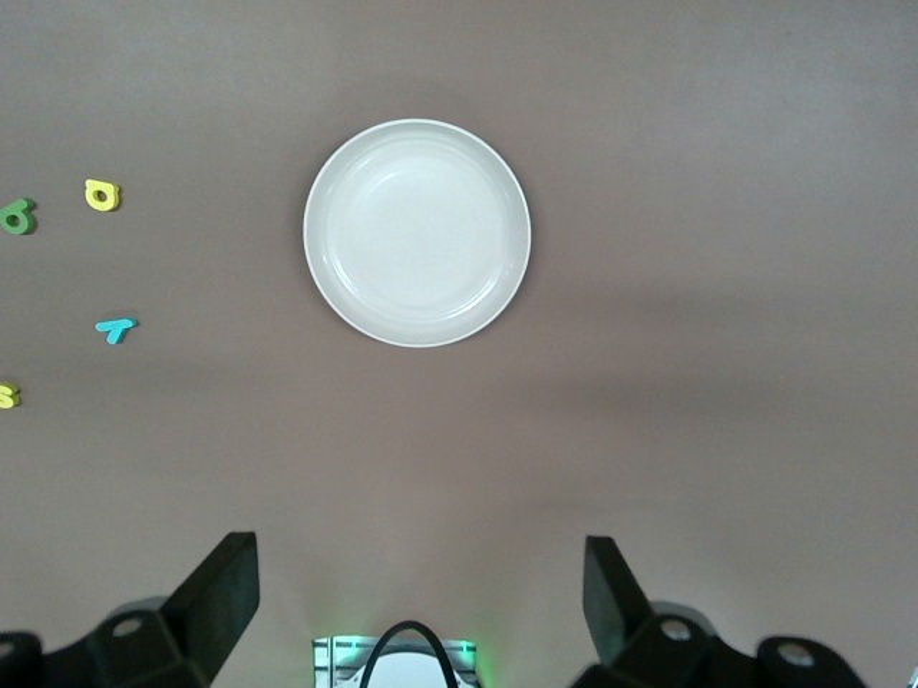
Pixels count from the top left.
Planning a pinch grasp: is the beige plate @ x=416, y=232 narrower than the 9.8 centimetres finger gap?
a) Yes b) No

b

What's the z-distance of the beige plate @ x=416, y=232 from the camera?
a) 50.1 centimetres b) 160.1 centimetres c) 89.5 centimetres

a

